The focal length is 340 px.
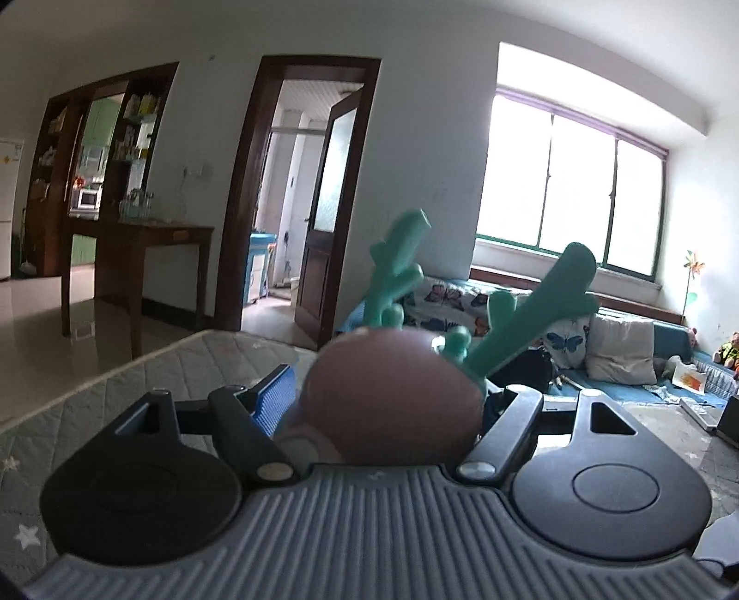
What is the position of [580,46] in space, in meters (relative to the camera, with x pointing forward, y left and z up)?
(1.767, -1.542, 1.851)

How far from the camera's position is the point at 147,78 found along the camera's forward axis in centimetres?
203.8

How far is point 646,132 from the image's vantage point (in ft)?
7.231

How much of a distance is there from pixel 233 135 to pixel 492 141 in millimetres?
2005

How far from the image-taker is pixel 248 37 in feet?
6.405

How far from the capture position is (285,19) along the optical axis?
191.6cm

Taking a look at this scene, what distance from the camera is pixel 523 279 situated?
83.57 inches

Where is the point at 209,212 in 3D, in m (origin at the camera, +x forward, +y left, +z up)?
(2.161, 1.172, 0.546)

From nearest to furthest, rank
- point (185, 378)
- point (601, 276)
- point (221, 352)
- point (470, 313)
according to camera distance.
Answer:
point (185, 378)
point (221, 352)
point (470, 313)
point (601, 276)

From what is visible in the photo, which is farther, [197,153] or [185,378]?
[197,153]

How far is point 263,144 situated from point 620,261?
10.116 ft

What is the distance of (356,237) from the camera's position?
7.166 ft

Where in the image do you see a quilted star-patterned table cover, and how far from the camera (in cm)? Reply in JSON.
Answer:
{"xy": [138, 382], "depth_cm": 33.5}

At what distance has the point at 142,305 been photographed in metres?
2.315

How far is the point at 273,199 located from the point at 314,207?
2.609ft

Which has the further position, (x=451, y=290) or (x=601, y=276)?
(x=601, y=276)

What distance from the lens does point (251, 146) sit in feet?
6.990

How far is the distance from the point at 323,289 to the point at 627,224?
267.0 cm
